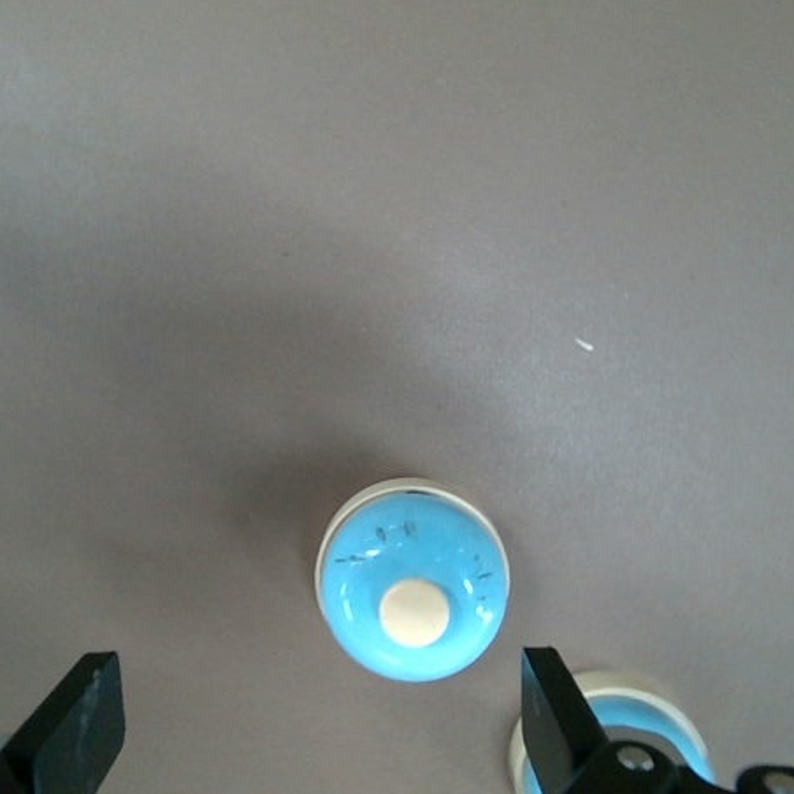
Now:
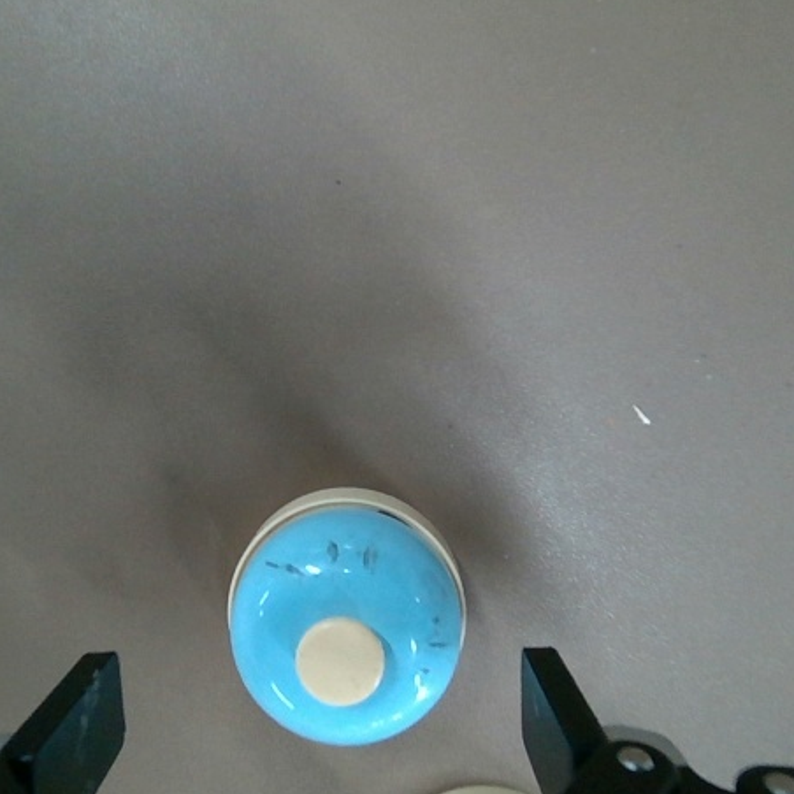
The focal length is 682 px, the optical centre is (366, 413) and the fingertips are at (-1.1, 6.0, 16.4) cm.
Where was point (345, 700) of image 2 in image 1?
[427, 639]
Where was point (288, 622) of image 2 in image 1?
[367, 596]
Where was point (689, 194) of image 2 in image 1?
[557, 160]
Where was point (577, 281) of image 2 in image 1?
[495, 260]
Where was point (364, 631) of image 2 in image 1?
[424, 584]
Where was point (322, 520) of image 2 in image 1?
[367, 514]
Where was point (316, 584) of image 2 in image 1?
[377, 562]
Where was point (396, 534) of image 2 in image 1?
[425, 505]
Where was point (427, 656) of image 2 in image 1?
[480, 587]
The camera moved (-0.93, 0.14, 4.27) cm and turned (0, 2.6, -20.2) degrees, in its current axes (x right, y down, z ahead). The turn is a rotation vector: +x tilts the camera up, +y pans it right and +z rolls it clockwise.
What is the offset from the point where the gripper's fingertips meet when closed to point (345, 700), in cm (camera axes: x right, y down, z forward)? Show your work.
In image 1: (427, 639)
Lens distortion: small
With the camera's turn undone = (427, 639) rotated by (0, -2.6, 20.2) degrees = (315, 641)
Shift in y = 641 - 700 = -59 px
Pixels from centre = 641 - 413 = 228 px
Depth = (focal length * move down - pixels from centre * move ahead) / shift = (682 * 0.14 - 228 * 4.27) / (-59) = (95.48 - 973.56) / (-59) = -878.08 / (-59) = 14.9 cm
Right of the camera = (x - centre x) * depth / focal length = (345 - 366) * 14.9 / 682 = -0.5 cm
Down from the camera = (y - centre y) * depth / focal length = (700 - 413) * 14.9 / 682 = 6.3 cm
Offset = (right, down, depth) - fingertips = (-0.5, 6.3, 14.9) - (-1.1, 6.0, 16.4) = (0.6, 0.3, -1.5) cm
Would the fingertips close on that exact spot? yes
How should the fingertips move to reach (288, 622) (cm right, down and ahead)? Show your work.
In image 1: (367, 596)
Lens distortion: small
With the camera's turn undone = (367, 596) rotated by (0, -2.6, 20.2) degrees = (273, 580)
Shift in y = 580 - 622 = -42 px
Pixels from centre = 580 - 413 = 167 px
Depth = (focal length * move down - pixels from centre * move ahead) / shift = (682 * 0.14 - 167 * 4.27) / (-42) = (95.48 - 713.09) / (-42) = -617.61 / (-42) = 14.7 cm
Right of the camera = (x - centre x) * depth / focal length = (288 - 366) * 14.7 / 682 = -1.7 cm
Down from the camera = (y - centre y) * depth / focal length = (622 - 413) * 14.7 / 682 = 4.5 cm
Offset = (right, down, depth) - fingertips = (-1.7, 4.5, 14.7) - (-1.1, 6.0, 16.4) = (-0.6, -1.5, -1.7) cm
Would the fingertips close on that exact spot? maybe
